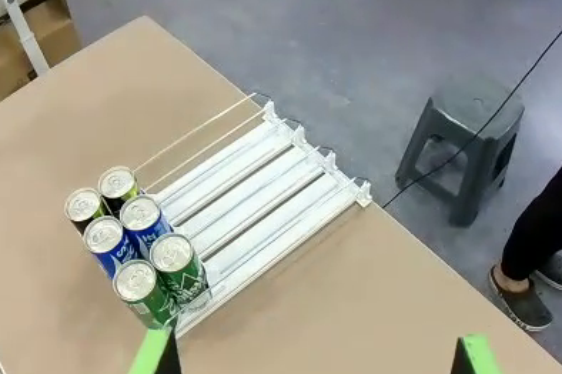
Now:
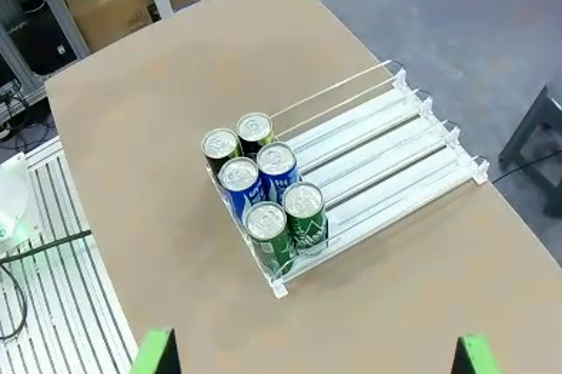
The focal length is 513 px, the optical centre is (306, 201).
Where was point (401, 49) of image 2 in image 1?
[282, 85]
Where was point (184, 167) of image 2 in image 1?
[61, 233]
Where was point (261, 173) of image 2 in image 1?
[126, 230]
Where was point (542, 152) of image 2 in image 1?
[437, 163]
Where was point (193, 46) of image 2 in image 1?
[59, 107]
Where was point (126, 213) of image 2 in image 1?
[8, 290]
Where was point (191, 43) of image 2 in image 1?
[58, 105]
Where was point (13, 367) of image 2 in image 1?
out of view
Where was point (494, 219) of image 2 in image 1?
[384, 240]
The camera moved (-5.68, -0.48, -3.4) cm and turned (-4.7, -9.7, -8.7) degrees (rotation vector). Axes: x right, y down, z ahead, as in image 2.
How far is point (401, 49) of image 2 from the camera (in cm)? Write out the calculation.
Match in image 1: (282, 85)
Lens distortion: too large to triangulate
Depth ≈ 214.3 cm
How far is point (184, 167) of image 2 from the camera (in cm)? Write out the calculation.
Match in image 1: (61, 233)
Lens distortion: too large to triangulate
Depth ≈ 85.0 cm
